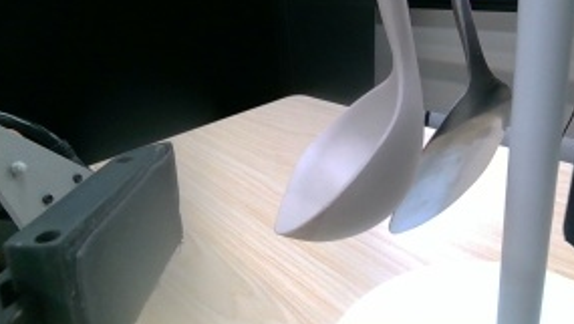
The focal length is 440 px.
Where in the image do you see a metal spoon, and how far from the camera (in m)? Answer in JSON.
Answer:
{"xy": [456, 155], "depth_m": 0.196}

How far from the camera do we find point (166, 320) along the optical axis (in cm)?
32.5

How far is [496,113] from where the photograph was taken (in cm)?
19.3

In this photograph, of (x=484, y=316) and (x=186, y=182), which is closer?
(x=484, y=316)

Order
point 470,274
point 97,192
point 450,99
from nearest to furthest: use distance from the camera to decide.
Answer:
point 97,192 < point 470,274 < point 450,99

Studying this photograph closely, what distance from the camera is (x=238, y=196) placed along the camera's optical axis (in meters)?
0.471

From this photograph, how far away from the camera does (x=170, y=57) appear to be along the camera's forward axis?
1450mm

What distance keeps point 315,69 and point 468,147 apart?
1.420m

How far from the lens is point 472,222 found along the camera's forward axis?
0.370 m

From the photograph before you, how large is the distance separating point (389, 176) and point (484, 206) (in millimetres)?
284

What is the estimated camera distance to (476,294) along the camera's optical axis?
0.927ft

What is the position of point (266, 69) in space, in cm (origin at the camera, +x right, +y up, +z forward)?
(-7.5, 36.4, 170.8)

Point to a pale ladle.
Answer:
(361, 164)

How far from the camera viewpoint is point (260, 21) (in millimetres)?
1638

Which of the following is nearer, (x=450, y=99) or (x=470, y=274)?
(x=470, y=274)

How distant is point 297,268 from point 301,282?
18 mm

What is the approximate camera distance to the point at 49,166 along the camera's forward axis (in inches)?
9.34

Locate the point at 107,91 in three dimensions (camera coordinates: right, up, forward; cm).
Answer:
(-53.1, 21.4, 135.6)

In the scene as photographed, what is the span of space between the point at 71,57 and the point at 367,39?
2.844 feet
